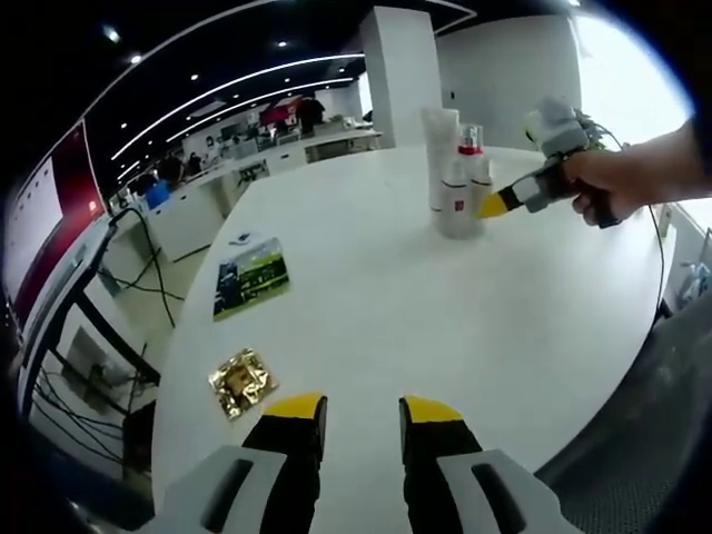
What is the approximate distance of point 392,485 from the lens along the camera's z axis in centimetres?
12.0

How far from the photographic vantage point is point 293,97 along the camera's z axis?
12.828ft

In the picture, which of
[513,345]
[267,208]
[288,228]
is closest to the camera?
[513,345]

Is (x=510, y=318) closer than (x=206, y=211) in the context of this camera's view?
Yes

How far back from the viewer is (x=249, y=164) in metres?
2.013

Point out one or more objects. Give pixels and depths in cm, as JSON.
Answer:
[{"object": "tabletop", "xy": [366, 289], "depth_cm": 27.0}, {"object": "bottles", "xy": [460, 178], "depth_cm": 26.6}]

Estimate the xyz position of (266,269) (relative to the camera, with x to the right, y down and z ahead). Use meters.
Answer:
(-0.146, -0.030, 0.328)

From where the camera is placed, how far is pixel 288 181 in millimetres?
742

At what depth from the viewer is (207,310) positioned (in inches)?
11.07

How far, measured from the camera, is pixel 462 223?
0.308 m

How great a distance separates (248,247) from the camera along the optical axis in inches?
15.65

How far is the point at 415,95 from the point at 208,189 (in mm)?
2556

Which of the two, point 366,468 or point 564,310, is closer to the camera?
point 366,468

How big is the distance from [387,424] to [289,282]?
0.711ft

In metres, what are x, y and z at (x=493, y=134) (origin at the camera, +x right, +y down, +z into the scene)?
(1.595, -1.931, 2.107)

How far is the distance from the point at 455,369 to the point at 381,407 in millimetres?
70

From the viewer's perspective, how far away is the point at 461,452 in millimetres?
61

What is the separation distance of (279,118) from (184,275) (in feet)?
11.730
